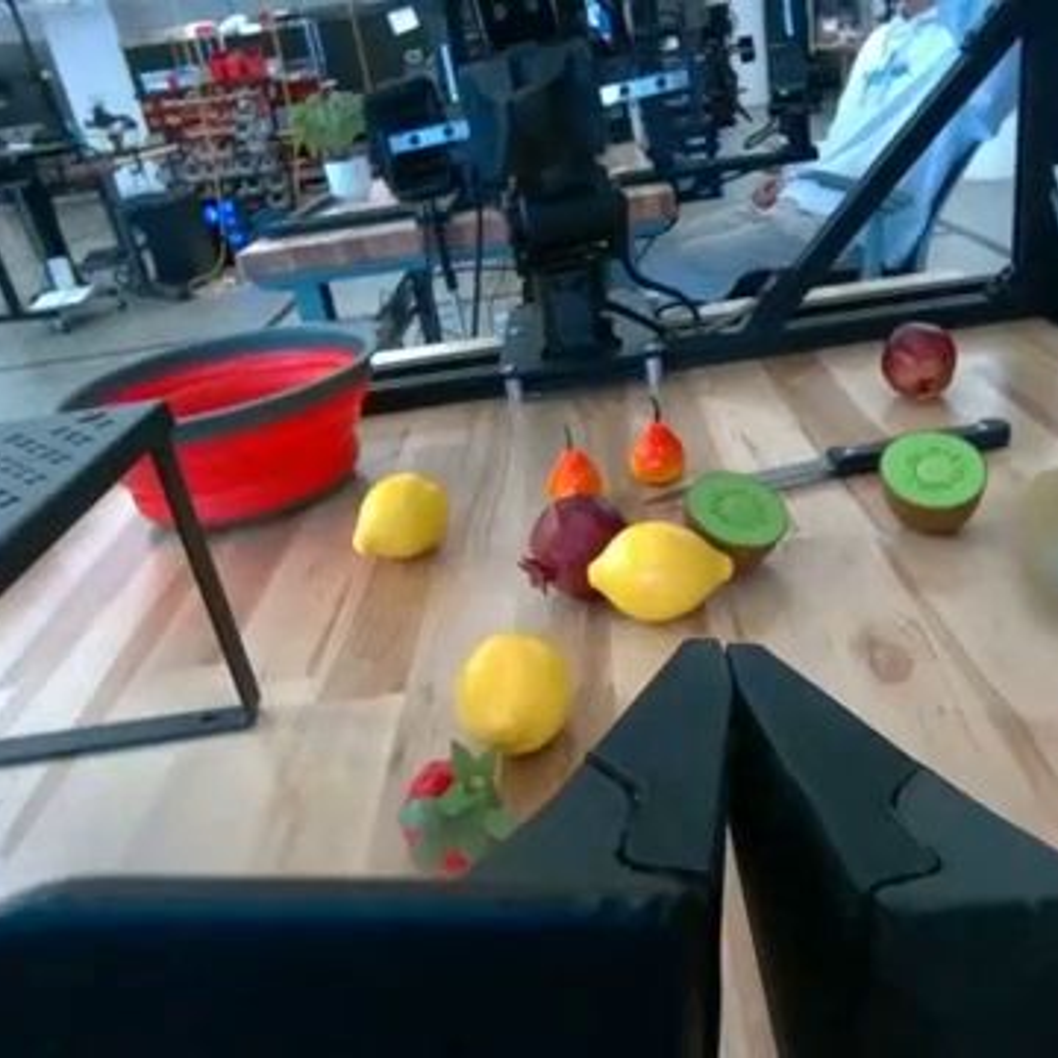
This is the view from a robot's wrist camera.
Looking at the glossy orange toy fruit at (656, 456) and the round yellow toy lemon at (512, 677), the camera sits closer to the round yellow toy lemon.
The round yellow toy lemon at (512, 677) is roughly 0.042 m across.
